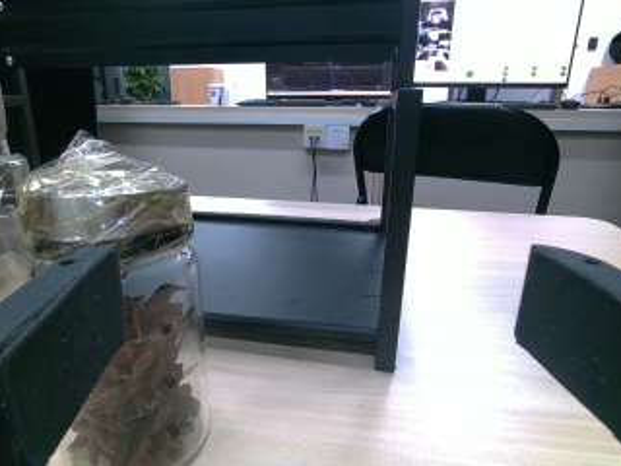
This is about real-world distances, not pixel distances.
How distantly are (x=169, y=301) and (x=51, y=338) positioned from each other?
9.8 centimetres

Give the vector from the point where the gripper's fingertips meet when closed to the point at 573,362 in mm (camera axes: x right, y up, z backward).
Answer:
(49, -18, 29)

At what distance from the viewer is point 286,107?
5.686ft

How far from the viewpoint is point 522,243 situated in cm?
49.1

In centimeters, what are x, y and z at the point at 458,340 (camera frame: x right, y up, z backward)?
(9.9, -7.2, -29.1)

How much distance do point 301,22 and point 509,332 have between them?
0.317 m

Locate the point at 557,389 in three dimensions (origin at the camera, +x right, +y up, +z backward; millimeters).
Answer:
(137, -87, -244)

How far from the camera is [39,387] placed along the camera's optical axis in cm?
5.9

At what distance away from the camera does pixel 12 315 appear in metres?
0.059

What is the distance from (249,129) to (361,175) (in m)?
0.792

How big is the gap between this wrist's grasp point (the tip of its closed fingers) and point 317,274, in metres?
0.239

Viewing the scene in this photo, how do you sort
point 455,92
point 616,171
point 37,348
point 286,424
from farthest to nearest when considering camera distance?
point 455,92, point 616,171, point 286,424, point 37,348

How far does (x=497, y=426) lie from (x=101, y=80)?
7.172 feet

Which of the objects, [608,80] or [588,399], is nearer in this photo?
[588,399]

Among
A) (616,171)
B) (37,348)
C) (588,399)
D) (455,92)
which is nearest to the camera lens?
(37,348)

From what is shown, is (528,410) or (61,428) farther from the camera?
(528,410)

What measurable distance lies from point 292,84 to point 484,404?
1998 mm

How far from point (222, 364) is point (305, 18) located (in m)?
0.314

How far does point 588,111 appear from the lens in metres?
1.559

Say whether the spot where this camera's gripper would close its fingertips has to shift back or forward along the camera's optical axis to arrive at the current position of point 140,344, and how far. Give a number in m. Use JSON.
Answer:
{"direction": "forward", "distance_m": 0.041}

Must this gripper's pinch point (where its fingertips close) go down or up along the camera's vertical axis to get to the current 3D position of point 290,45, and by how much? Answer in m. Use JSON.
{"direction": "up", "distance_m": 0.186}

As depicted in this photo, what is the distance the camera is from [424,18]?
1828 mm

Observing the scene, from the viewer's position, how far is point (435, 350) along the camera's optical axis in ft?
0.910

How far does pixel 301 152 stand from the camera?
1776mm

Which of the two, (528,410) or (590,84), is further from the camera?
(590,84)

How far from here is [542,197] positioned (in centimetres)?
108.0

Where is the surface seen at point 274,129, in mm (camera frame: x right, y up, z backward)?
(-154, 434, -1764)
